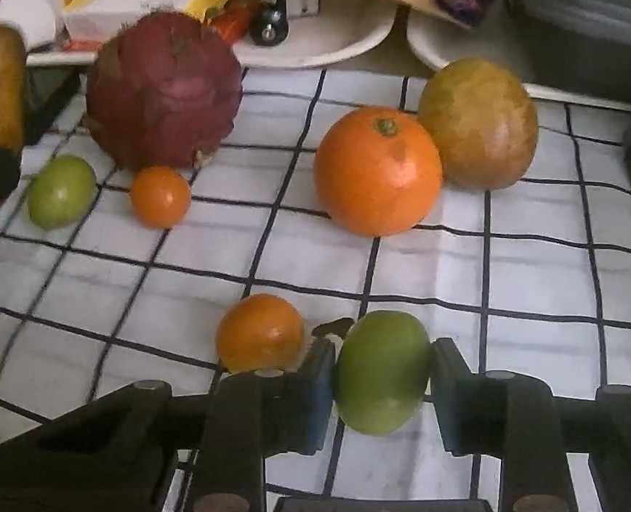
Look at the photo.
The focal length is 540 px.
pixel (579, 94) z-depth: 9.9 inches
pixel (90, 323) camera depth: 8.3 inches
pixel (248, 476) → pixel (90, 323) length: 6.5 inches
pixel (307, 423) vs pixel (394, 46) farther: Pixel (394, 46)
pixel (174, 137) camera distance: 9.0 inches
